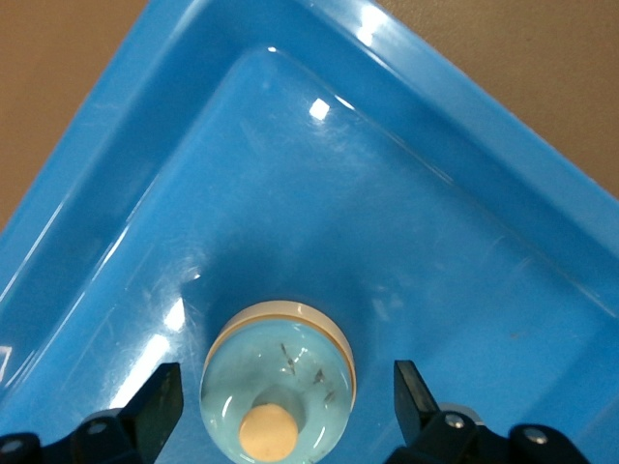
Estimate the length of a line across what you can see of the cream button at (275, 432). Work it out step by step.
Actual size: about 1.9 cm
Opposite edges: (239, 432), (297, 432)
Apparent size = 297 - 239 = 58 px
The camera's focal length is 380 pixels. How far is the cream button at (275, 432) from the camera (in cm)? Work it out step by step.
Distance from the camera = focal length * actual size / apparent size = 380 * 1.9 / 58 = 12.4 cm
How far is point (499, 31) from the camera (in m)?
0.149
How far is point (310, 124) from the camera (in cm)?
15.3
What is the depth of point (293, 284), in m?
0.164
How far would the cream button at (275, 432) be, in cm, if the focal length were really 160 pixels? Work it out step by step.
Distance from the camera = focal length * actual size / apparent size = 160 * 1.9 / 58 = 5.2 cm
